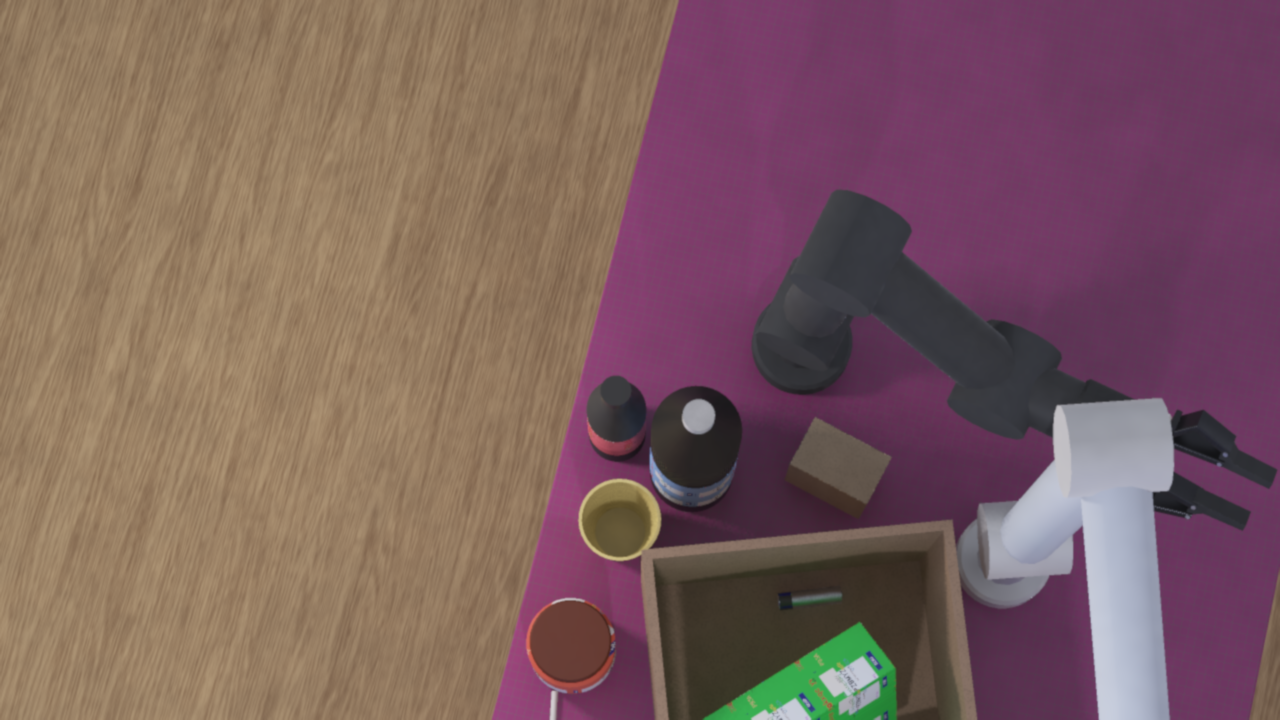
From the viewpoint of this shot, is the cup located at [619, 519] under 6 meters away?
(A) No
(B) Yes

B

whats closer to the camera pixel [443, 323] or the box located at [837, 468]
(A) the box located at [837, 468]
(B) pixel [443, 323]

A

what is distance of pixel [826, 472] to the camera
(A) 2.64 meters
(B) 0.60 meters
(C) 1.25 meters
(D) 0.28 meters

A

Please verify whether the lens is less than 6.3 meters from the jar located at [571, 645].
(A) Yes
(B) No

A

